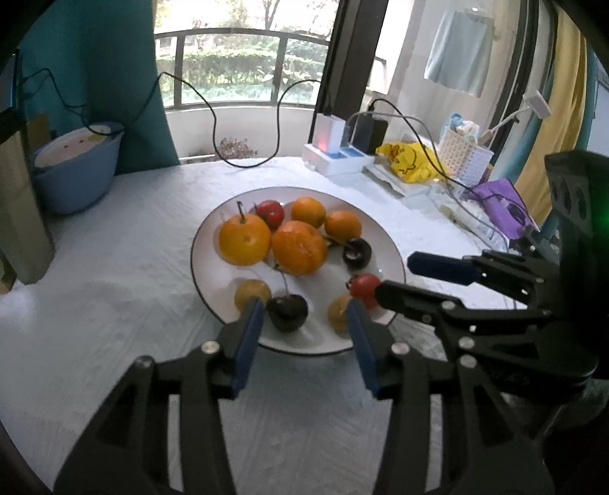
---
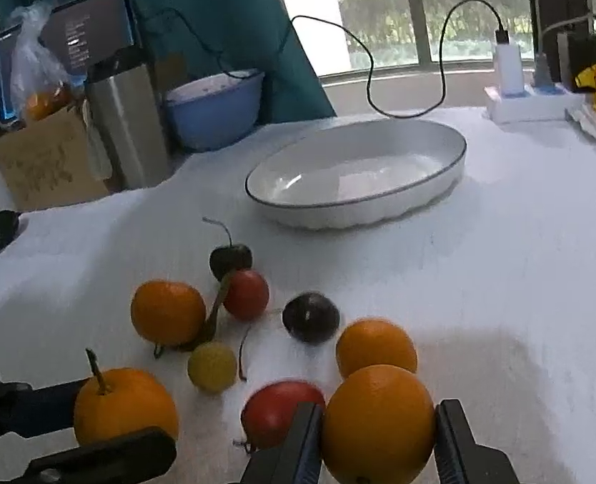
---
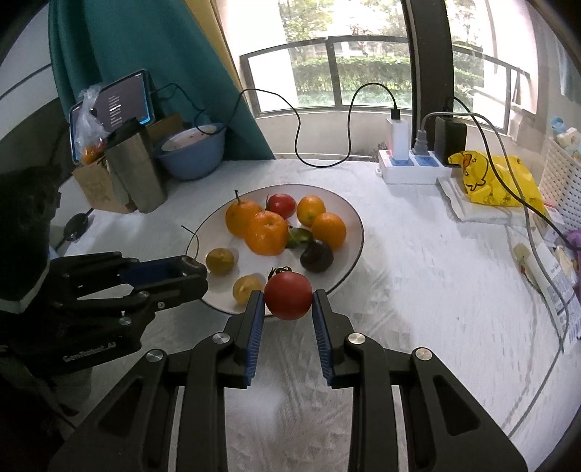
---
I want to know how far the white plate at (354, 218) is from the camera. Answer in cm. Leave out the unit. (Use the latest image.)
20.8
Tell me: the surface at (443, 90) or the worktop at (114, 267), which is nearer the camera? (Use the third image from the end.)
worktop at (114, 267)
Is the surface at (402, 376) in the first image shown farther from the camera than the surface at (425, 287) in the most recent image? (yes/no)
No
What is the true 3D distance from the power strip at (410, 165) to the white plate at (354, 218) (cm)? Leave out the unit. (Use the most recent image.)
14.8
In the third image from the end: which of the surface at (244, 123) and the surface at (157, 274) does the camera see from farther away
surface at (244, 123)
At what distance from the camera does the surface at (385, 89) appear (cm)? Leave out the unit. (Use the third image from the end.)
170.1
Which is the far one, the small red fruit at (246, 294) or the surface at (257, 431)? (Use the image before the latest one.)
small red fruit at (246, 294)
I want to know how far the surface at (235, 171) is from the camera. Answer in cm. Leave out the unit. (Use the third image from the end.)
31.2
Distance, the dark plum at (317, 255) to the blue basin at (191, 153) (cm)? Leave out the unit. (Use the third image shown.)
30.4
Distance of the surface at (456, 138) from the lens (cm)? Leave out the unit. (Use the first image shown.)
36.1
